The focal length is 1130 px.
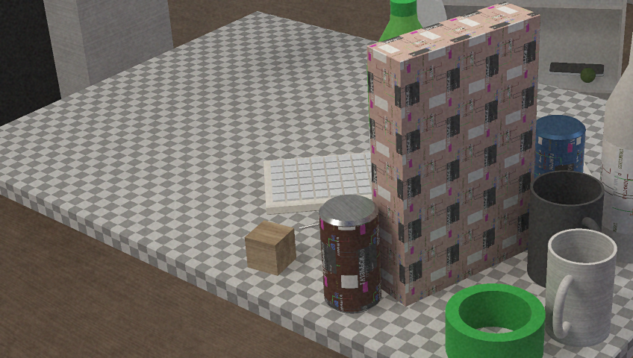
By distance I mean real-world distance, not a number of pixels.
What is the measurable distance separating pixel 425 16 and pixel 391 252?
16.89 inches

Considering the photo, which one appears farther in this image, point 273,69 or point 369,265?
point 273,69

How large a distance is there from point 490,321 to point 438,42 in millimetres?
312

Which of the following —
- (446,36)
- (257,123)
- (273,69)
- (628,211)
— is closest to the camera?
(446,36)

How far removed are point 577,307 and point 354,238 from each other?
0.245 metres

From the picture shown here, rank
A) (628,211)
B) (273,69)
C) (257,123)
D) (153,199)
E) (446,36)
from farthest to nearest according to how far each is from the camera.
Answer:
(273,69)
(257,123)
(153,199)
(628,211)
(446,36)

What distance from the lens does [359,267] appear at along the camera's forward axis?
1242mm

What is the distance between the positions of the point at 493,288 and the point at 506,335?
8.4cm

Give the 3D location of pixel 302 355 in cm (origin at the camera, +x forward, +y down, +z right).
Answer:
(260.3, 40.7, -3.2)

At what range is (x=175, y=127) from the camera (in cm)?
172.3

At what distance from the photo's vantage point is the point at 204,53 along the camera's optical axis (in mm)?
1979

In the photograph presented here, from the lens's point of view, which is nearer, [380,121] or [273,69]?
[380,121]

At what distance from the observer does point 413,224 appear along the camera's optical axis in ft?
4.052

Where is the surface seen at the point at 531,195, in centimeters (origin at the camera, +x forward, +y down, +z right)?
(127.2, 1.9, 24.2)

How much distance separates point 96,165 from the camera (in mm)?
1630

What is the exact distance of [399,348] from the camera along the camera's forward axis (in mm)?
1214

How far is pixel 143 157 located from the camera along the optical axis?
1642 millimetres

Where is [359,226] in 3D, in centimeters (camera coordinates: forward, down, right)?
(121.7, 5.1, 4.6)

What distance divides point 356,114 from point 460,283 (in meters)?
0.479

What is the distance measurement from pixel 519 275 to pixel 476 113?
217mm

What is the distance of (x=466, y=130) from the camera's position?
4.028 feet

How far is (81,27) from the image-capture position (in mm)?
2851

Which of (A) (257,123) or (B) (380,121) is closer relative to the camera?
(B) (380,121)
